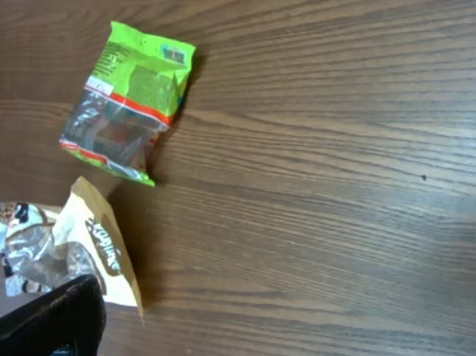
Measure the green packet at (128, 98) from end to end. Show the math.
True size ≈ 15.6 cm
Edge pixels: (104, 169), (150, 34)
Size in the image = √((150 - 104)² + (169 - 34)²) = 143 px
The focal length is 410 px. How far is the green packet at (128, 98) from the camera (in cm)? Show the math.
Distance from the camera = focal length × true size / size in the image = 410 × 15.6 / 143 = 44.7 cm
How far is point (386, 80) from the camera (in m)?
0.36
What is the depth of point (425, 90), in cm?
35.1
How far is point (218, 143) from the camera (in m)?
0.43
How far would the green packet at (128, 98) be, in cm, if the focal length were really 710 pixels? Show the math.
Distance from the camera = focal length × true size / size in the image = 710 × 15.6 / 143 = 77.5 cm
